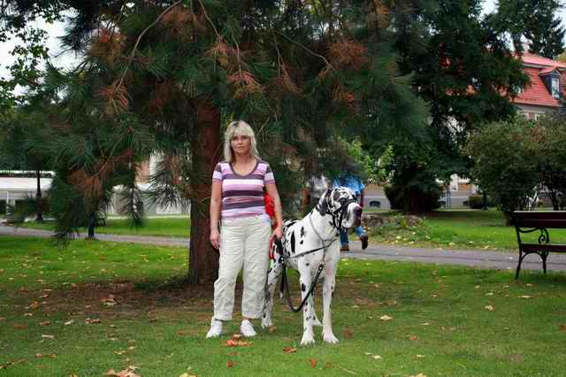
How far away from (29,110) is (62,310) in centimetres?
229

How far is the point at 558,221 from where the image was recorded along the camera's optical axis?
32.4 ft

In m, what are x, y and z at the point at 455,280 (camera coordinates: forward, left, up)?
(10.66, -2.47, -1.33)

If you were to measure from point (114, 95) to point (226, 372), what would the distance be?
3201 mm

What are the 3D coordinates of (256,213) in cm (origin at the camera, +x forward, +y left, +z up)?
(641, 23, -22)

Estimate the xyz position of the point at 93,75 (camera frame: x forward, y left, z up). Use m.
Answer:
(7.60, 1.94, 1.16)

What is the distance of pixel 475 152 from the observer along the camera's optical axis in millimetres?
22922

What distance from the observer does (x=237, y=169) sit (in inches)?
253

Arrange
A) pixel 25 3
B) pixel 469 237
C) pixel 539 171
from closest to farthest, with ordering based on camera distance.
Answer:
pixel 25 3 < pixel 469 237 < pixel 539 171

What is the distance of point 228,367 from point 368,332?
1.95 m

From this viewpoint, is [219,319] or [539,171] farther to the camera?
[539,171]

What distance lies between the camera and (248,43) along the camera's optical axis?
28.3 feet

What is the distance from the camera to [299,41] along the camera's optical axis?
9.15 meters

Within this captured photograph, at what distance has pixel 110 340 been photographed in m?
6.44

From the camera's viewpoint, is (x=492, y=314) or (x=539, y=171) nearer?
(x=492, y=314)

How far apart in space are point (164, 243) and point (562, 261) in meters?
9.85

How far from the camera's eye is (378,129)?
9227 mm

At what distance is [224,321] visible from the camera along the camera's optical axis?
684 cm

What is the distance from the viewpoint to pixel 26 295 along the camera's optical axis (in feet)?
32.3

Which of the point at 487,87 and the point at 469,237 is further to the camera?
the point at 487,87

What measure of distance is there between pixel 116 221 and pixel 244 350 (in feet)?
8.90

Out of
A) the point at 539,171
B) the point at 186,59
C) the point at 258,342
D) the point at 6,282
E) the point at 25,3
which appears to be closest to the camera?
the point at 258,342

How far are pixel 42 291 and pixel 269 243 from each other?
16.4ft
